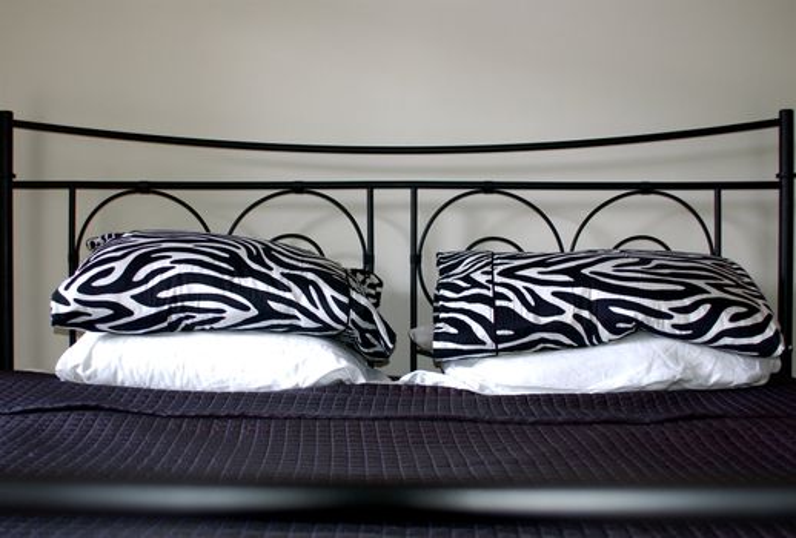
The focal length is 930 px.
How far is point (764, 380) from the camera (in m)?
1.591
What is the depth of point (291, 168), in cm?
208.3
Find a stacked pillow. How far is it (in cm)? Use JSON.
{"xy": [601, 312], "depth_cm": 155.5}
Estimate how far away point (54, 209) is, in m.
2.064
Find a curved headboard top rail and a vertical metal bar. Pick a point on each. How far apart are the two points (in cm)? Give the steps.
Curved headboard top rail: at (400, 149), depth ≈ 201.5 cm
Vertical metal bar: at (414, 274), depth ≈ 196.7 cm
Difference in the image plane ≈ 27.0 cm
Depth difference = 201.5 − 196.7 = 4.8 cm
Total distance = √(difference in the image plane² + depth difference²) = √(27.0² + 4.8²) = 27.4 cm
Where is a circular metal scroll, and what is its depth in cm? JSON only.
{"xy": [483, 239], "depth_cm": 203.6}
